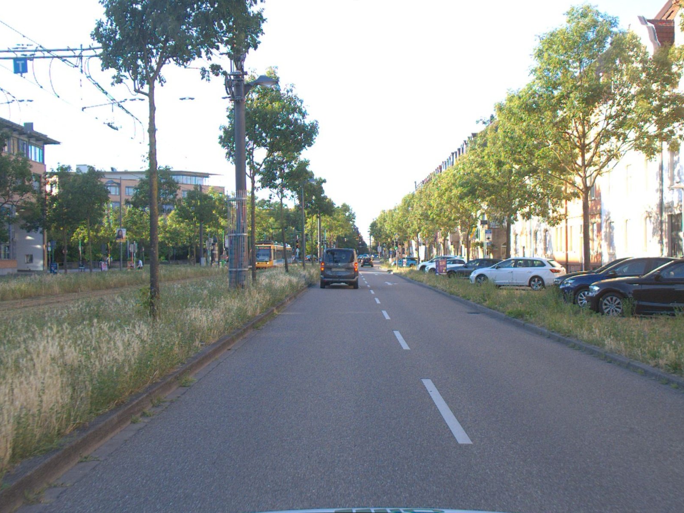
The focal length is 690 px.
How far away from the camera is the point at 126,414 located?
6.28 metres

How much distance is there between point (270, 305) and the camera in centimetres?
1904

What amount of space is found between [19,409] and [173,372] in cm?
315

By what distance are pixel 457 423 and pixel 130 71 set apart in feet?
28.5

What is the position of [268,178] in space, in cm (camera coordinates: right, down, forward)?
(-409, -414, 3864)

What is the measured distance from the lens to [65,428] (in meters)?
5.35

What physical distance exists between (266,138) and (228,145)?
7.76 feet

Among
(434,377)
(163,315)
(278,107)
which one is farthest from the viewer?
(278,107)

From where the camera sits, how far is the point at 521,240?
67753 mm

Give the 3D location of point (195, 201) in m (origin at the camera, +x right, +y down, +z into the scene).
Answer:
(-13.58, -4.90, 64.08)

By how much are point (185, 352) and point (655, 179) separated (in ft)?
117

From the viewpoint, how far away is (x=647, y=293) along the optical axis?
607 inches

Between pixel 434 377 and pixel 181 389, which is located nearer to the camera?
pixel 181 389

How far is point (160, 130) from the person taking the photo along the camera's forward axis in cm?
1198

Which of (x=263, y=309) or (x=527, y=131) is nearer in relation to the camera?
(x=263, y=309)

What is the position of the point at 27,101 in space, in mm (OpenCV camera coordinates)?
(-8826, -4155, 19497)

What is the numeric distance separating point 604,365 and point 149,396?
6595mm

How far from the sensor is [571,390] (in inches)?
314

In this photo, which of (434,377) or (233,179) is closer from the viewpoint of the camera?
(434,377)

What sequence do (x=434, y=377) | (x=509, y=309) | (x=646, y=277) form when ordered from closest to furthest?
1. (x=434, y=377)
2. (x=646, y=277)
3. (x=509, y=309)

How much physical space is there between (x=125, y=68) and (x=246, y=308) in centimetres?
532

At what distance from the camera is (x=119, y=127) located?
2214 centimetres

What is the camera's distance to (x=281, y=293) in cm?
2243
